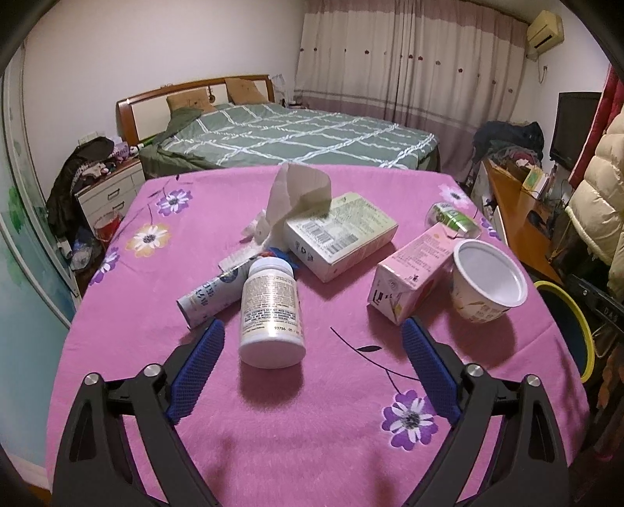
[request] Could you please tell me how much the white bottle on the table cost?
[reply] The photo can't show its price.
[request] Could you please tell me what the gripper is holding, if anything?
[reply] The gripper isn't holding anything; its jaws are open and empty.
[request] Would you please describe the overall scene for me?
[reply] This is a bedroom with a table in front covered by a pink cloth with flowers, holding a white bottle, boxes, a tub and other small items. Behind it there is a bed with a green patterned cover, a white bedside cabinet and long curtains. On the right are a dark screen and a wooden desk, with an air conditioner high on the wall.
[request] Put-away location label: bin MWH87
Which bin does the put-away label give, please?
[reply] The label gives bin MWH87.
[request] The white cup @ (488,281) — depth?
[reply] about 0.22m
